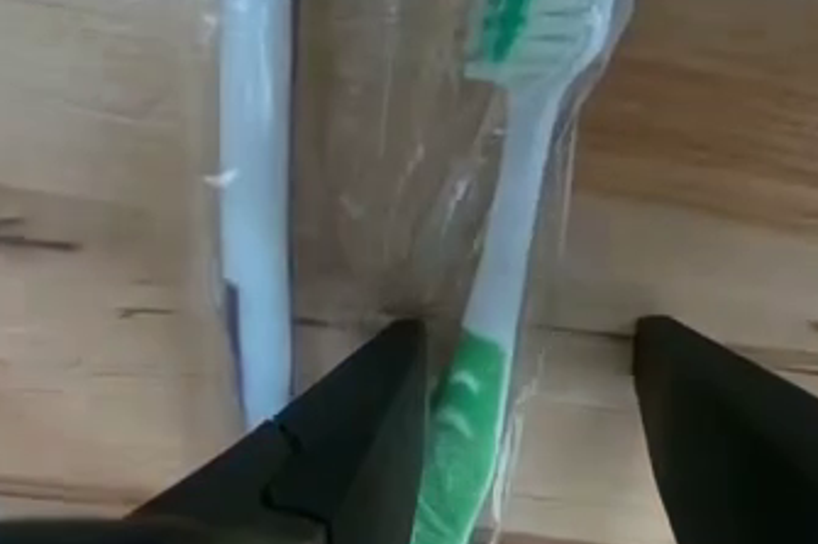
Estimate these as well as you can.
Prompt: to get to the green-bristled toothbrush at pixel (x=504, y=235), which way does the gripper go and how far on each axis
Report lengths in centimeters. A rough figure will do. Don't use digits.
Response: left by one centimetre, up by two centimetres, back by zero centimetres

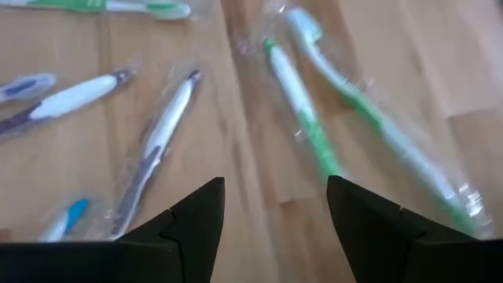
Prompt: to get to the green-and-white toothbrush at pixel (x=302, y=110), which way does the gripper go and how far on each axis
Report lengths in centimeters. A rough figure will do. Don't use digits.
Response: right by two centimetres, up by two centimetres, forward by seven centimetres

